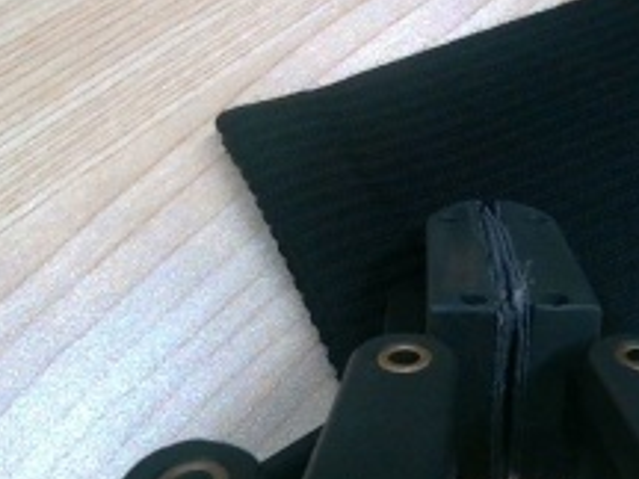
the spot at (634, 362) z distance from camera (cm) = 6.7
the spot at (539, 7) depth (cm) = 13.8
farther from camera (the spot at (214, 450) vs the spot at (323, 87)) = spot at (323, 87)
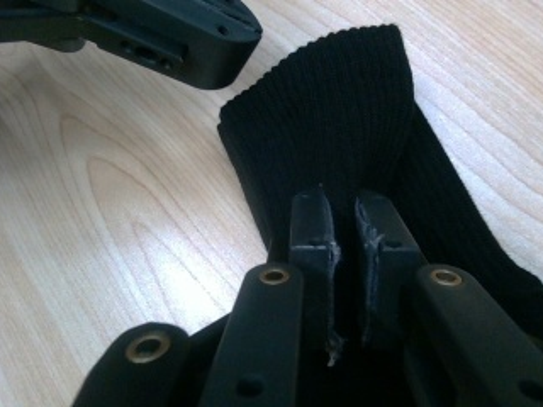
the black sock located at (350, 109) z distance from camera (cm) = 11.4
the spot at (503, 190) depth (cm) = 12.3
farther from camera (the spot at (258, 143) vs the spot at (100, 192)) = spot at (100, 192)
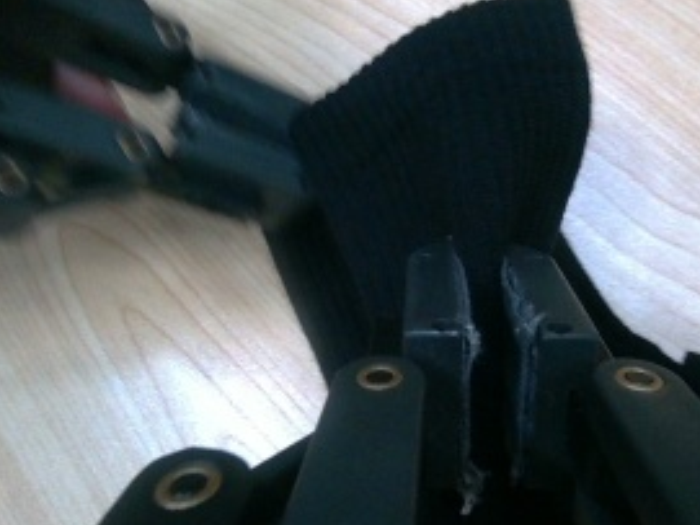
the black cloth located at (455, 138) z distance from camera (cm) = 10.7
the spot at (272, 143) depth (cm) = 12.0
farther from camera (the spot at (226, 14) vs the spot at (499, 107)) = spot at (226, 14)
